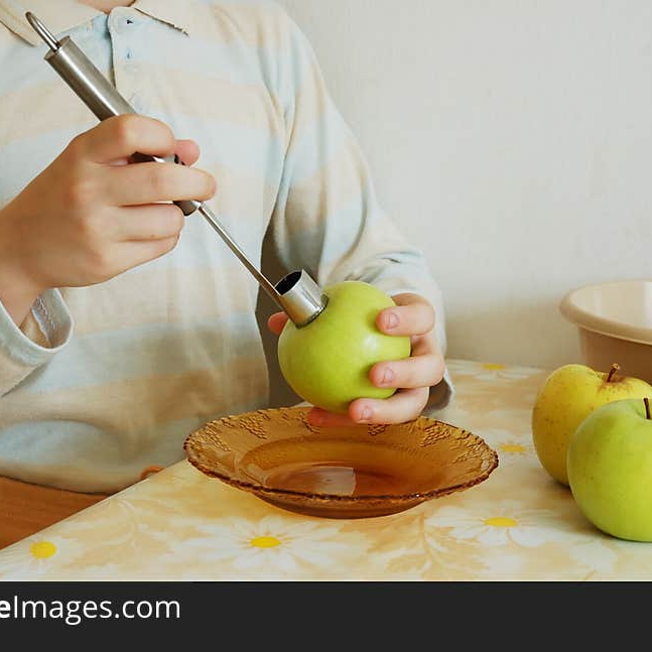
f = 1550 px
- Figure out whether the green apple at pixel (644, 469) or the amber glass plate is nearer the camera.
Options: the green apple | the amber glass plate
- the green apple
- What's the range from the camera to the yellow apple at pixel (574, 408)?
Options: 79.9 cm | 150.1 cm
- 79.9 cm
- Give me the range from the camera to the surface at (296, 229).
Options: 192.7 cm | 59.5 cm | 107.0 cm
- 107.0 cm
- I'd like the distance from the camera to the surface at (203, 37).
Options: 102.1 cm | 49.5 cm
- 102.1 cm
- Judging from the image, how far is the yellow apple at pixel (574, 408) from the amber glass plate at pixel (338, 462)?
Options: 8.9 cm | 13.3 cm
- 13.3 cm
- Camera-to-surface at (133, 76) range?
Options: 96.5 cm | 46.1 cm | 201.9 cm
- 96.5 cm
- What depth does the camera see the surface at (63, 463) at?
Options: 61.4 cm | 95.9 cm
- 95.9 cm
